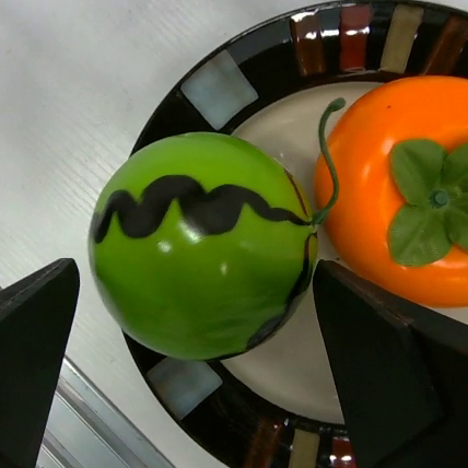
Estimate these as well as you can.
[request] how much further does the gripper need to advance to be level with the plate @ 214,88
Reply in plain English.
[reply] Along where the gripper points, the separation between its tips and the plate @ 214,88 is 8.6 centimetres.
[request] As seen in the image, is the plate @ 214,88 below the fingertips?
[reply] No.
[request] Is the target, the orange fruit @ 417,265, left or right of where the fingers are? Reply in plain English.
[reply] Relative to my fingers, the orange fruit @ 417,265 is on my right.
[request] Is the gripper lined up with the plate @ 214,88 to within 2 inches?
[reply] Yes
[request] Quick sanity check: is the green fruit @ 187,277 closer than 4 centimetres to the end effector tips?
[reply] Yes
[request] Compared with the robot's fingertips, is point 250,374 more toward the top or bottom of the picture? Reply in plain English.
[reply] Point 250,374 is nearer the bottom of the picture than the robot's fingertips.
